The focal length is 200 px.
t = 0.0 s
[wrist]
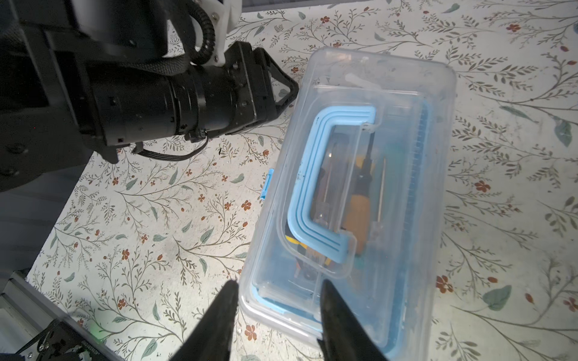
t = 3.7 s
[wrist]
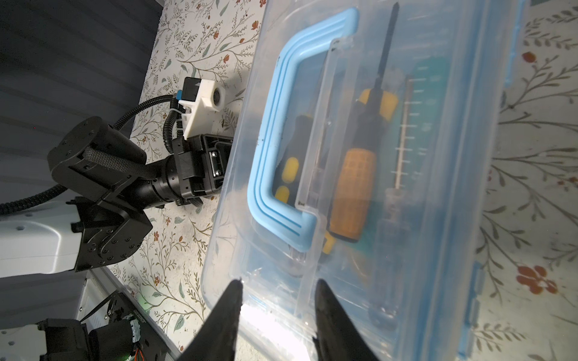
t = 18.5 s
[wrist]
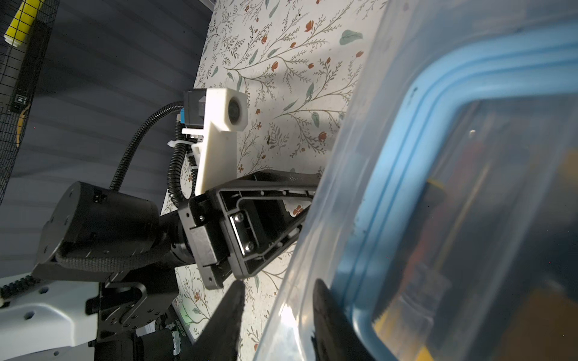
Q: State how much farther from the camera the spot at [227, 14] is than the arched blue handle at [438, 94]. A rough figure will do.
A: 43 centimeters
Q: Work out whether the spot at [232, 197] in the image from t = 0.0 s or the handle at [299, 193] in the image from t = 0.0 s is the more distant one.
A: the spot at [232, 197] in the image from t = 0.0 s
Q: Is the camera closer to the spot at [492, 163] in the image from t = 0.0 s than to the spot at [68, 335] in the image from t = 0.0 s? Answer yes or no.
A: yes
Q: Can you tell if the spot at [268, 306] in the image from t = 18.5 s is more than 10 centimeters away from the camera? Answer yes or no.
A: yes
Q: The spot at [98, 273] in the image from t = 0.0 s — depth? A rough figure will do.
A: 39 centimeters
